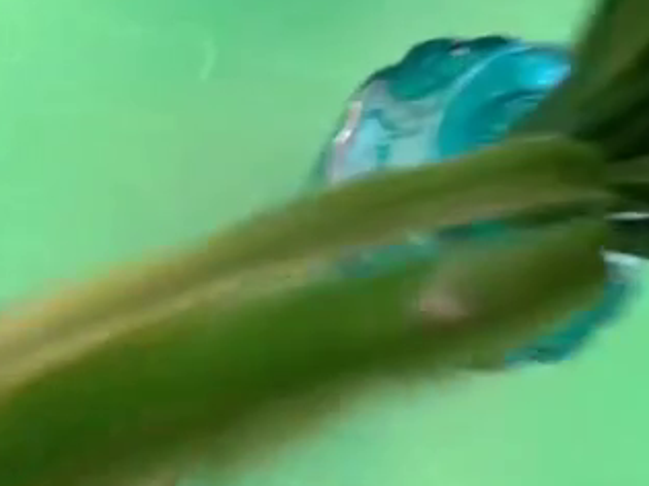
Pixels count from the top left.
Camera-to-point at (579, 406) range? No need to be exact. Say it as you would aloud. Twenty-two centimetres
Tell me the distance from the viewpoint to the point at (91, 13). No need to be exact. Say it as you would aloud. Twenty-two centimetres
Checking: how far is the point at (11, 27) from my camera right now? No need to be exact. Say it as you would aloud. Twenty-one centimetres
